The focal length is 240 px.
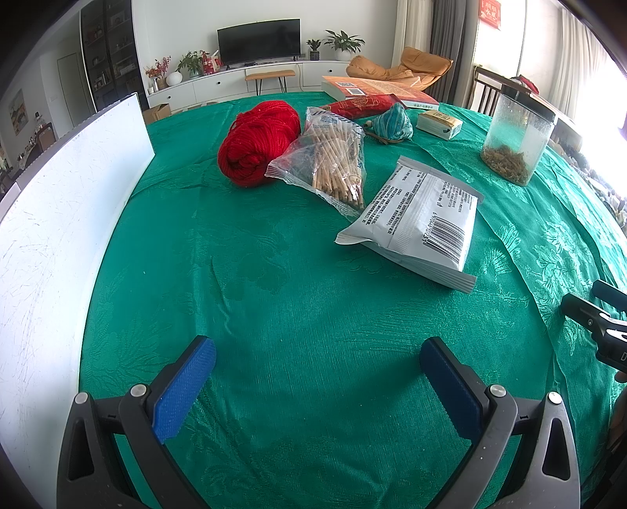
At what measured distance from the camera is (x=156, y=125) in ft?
1.105

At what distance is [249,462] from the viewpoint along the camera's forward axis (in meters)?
0.076

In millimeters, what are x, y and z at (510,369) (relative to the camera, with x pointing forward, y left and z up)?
(96, -110, -58)

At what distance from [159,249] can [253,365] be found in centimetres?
11.1

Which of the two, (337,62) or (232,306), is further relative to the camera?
(337,62)

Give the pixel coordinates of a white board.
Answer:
(59,235)

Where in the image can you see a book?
[376, 90]

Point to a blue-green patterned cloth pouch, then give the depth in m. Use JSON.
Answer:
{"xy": [392, 123], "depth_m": 0.220}

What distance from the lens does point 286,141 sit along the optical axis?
16.5 centimetres

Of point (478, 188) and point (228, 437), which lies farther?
point (478, 188)

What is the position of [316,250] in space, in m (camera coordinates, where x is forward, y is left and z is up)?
(0.145, 0.000, 0.011)

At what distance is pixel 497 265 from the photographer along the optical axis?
0.140m

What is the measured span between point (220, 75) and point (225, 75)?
0.065 m

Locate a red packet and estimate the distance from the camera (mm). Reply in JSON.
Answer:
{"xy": [361, 106], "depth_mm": 258}

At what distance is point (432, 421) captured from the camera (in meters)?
0.086

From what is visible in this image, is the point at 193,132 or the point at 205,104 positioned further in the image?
the point at 205,104

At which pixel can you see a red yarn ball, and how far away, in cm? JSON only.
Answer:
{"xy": [257, 143], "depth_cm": 14.9}

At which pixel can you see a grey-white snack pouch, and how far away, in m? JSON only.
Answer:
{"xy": [419, 223], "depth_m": 0.131}

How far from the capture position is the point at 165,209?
0.173m

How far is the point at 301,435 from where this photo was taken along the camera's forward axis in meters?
0.085

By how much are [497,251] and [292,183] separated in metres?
0.158

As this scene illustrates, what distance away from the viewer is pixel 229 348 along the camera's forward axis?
0.108 metres

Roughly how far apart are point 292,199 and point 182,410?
152 millimetres
